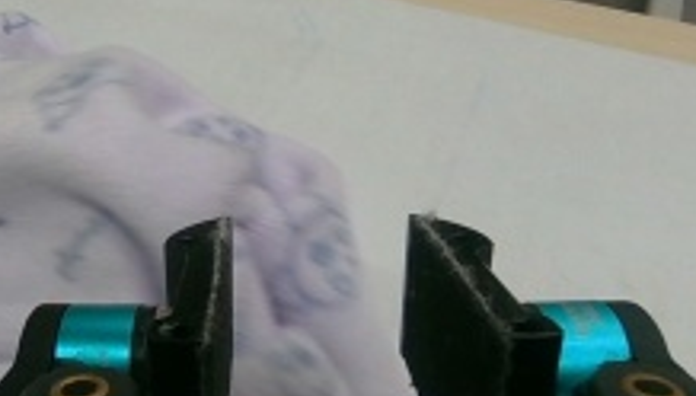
Which is closest to the camera between the surface at (493,279) and the surface at (525,106)? the surface at (493,279)
Next, the distance between the surface at (525,106) and the surface at (643,106). approx. 0.047 m
What's the 3D distance the surface at (691,110) to the surface at (237,17)? approx. 0.191 m
How far back from the lens is the surface at (691,135)? approx. 0.283 m
How far off is the surface at (691,110) from whoever took this picture? approx. 0.295 m
What distance separates the surface at (470,36) from the camera? approx. 0.321 m
Could you estimate how far the surface at (643,106) is from the camera? approx. 0.293 m
Estimate the camera's range to the surface at (237,17). approx. 0.318 m
